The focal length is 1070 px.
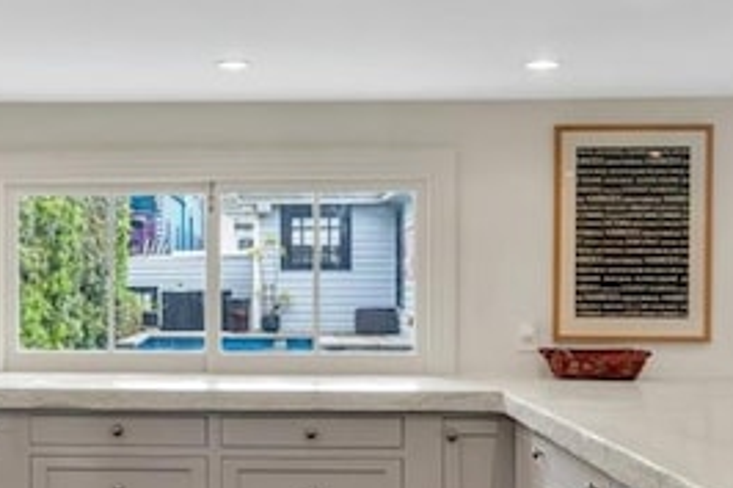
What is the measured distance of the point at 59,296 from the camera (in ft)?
15.0

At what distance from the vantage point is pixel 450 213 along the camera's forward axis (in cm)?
464

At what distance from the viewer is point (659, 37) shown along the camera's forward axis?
3508 mm

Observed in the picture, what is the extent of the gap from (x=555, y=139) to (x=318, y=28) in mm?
1773

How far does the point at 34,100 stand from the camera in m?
4.43

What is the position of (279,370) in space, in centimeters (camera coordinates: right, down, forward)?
(-38, 55, 458)

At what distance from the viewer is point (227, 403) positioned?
3819 mm

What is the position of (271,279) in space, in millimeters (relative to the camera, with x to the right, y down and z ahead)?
(-420, 157, 4653)

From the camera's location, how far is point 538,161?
4.71m

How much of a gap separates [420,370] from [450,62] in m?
1.43

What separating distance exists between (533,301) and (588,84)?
37.1 inches

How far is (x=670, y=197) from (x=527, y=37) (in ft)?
5.11

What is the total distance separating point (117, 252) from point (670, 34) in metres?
2.40

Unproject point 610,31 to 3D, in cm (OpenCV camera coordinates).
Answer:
(71, -63, 340)

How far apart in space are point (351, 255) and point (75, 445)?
1.48m

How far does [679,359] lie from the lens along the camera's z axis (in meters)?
4.70

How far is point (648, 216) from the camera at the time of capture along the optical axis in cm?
471

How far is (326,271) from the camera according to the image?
4.66m
